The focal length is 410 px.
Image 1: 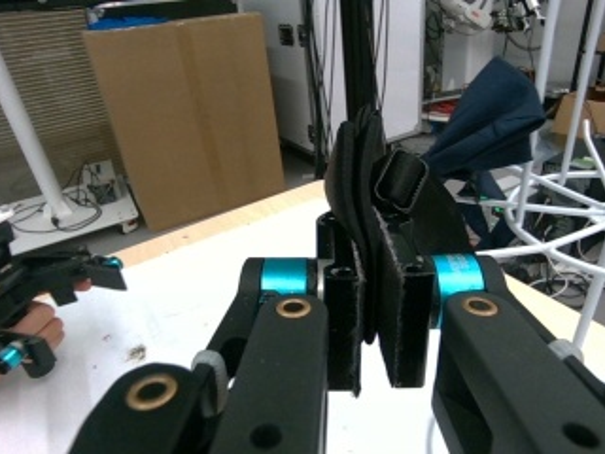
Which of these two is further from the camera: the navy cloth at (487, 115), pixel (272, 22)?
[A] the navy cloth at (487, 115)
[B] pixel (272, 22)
B
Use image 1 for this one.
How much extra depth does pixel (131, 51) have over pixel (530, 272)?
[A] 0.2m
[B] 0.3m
B
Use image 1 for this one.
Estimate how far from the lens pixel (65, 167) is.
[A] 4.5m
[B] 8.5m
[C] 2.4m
C
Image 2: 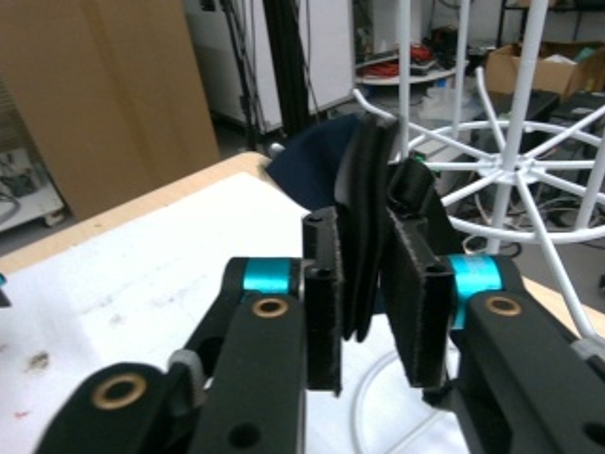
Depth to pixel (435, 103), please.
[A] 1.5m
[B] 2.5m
B
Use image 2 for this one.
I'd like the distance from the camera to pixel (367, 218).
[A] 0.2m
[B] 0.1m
B
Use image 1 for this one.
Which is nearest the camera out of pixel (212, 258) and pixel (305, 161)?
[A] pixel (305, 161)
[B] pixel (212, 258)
B
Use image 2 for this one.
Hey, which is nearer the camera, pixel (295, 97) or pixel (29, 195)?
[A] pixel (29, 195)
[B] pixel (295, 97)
B
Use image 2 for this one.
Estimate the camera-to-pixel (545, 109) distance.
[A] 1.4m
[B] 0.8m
A
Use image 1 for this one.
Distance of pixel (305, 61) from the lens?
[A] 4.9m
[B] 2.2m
B
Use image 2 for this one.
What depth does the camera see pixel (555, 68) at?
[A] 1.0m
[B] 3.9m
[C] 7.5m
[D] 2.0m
D
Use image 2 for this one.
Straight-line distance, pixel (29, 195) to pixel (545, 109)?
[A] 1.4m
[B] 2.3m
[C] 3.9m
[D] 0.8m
B
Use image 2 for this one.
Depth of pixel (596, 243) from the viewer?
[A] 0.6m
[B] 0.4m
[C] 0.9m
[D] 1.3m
D
